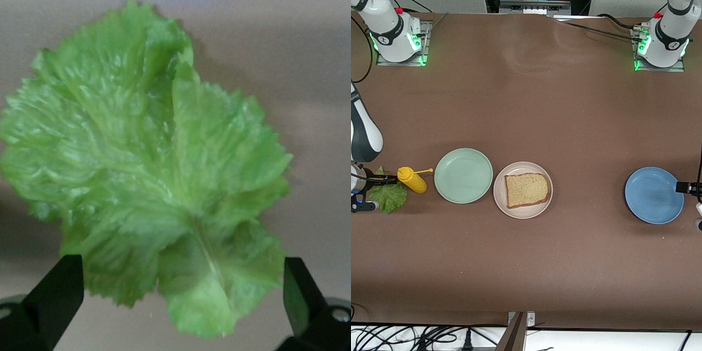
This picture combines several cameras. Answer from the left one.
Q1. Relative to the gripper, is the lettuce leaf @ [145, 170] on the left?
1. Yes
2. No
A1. 1

